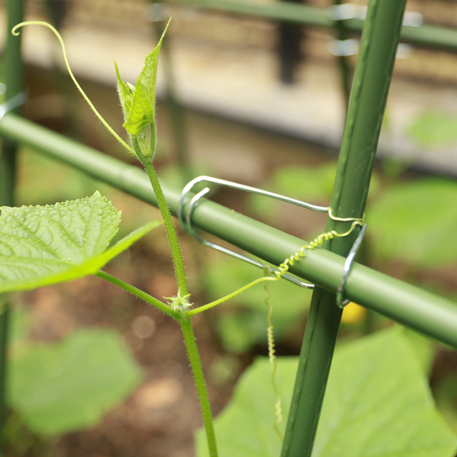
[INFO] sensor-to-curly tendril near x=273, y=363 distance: 10 inches
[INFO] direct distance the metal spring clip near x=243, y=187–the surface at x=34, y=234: 3 inches
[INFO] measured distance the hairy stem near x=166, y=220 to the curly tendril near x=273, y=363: 3 inches
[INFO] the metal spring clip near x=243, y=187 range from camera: 9 inches
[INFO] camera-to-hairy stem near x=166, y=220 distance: 8 inches
